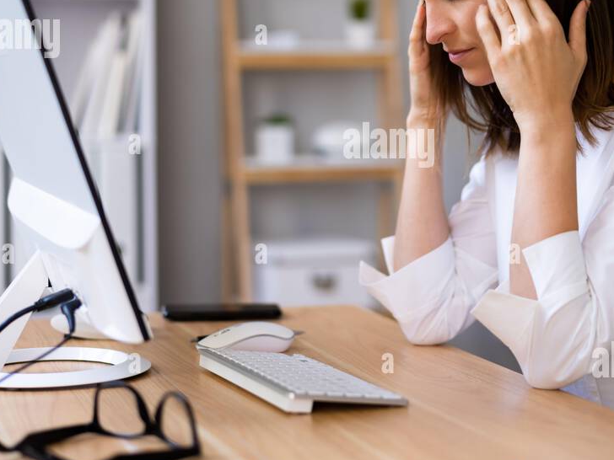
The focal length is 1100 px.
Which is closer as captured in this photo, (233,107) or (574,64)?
(574,64)

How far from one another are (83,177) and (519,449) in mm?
456

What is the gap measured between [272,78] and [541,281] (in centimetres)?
234

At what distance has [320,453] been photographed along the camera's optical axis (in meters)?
0.94

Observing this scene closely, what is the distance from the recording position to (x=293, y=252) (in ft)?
10.3

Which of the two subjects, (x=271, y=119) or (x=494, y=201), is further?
(x=271, y=119)

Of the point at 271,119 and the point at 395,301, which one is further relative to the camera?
the point at 271,119

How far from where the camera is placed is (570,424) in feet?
3.41

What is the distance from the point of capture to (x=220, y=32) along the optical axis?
11.1 feet

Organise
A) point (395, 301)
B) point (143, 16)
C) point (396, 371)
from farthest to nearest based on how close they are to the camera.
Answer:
point (143, 16), point (395, 301), point (396, 371)

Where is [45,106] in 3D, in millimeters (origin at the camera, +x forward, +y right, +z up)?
(1036, -242, 115)

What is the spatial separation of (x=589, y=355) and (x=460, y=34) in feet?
1.63

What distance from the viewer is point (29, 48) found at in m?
1.00

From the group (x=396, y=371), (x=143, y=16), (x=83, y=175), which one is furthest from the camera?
(x=143, y=16)

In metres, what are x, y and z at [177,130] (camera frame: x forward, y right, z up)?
(3.37, -0.39, 0.31)

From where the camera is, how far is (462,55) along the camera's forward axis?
147 centimetres

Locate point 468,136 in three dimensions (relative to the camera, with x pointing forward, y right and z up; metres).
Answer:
(1.75, 0.26, 0.15)

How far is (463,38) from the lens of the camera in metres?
1.45

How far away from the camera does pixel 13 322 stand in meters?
1.28

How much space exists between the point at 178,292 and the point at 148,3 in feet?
2.97

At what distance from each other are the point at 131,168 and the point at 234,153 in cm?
36

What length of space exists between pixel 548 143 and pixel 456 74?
1.47 ft

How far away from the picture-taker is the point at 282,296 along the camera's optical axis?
3.11m
